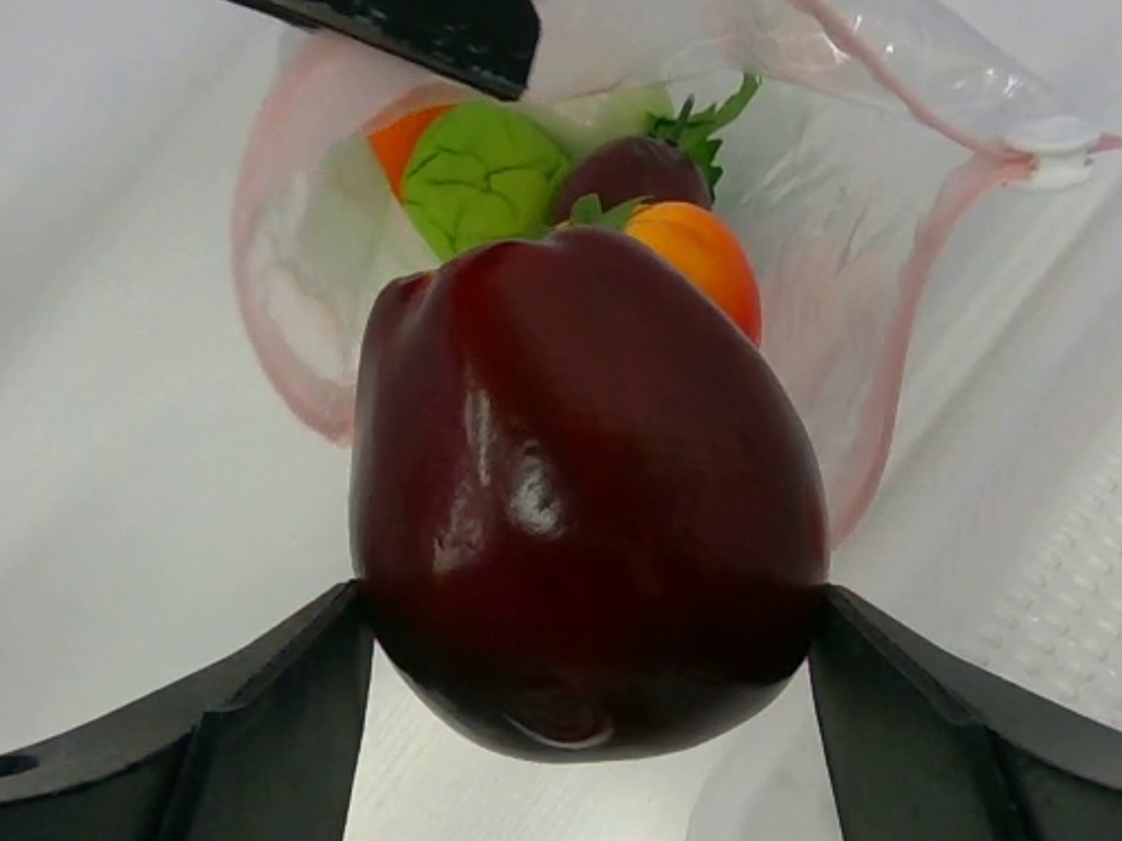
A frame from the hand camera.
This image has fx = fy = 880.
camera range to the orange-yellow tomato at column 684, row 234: 24.8 cm
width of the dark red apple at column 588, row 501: 6.8 cm
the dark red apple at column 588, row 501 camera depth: 10.7 cm
